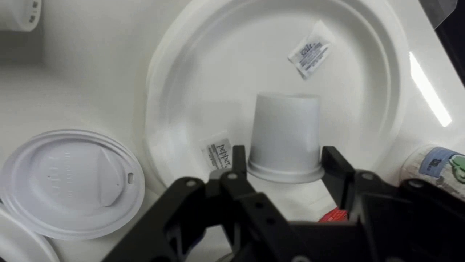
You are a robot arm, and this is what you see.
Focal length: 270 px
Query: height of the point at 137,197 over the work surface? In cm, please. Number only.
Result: 1.7
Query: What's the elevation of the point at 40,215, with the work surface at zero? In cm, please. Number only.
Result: 1.7
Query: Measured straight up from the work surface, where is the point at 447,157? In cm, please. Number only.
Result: 2.7
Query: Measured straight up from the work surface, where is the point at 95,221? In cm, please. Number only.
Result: 1.8
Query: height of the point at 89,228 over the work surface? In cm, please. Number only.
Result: 1.9
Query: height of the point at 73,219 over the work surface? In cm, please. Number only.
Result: 1.6
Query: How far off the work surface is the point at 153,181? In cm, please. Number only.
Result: 0.0
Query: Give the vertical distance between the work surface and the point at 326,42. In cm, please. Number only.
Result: 0.0
